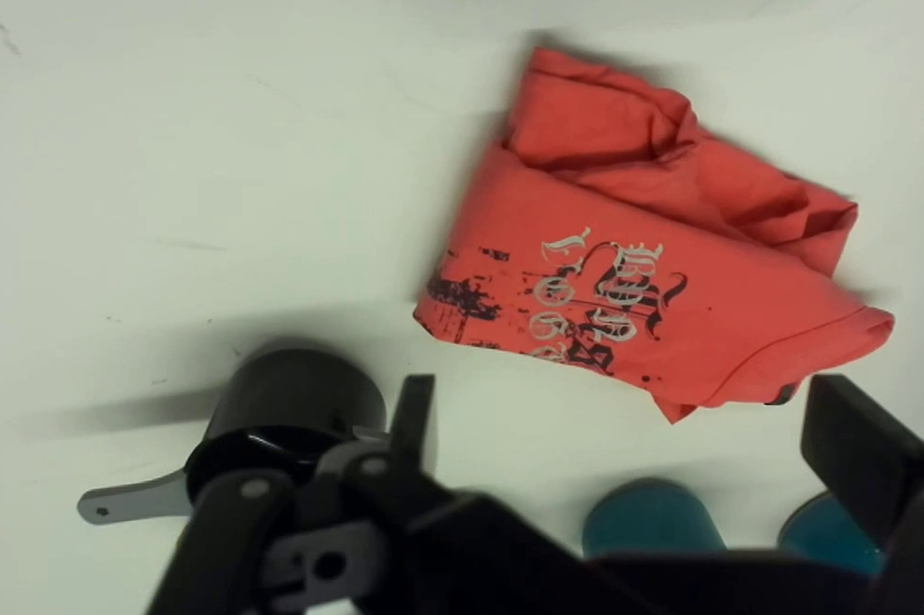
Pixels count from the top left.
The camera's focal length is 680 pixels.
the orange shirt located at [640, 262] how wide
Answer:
I'd estimate 15.6 cm.
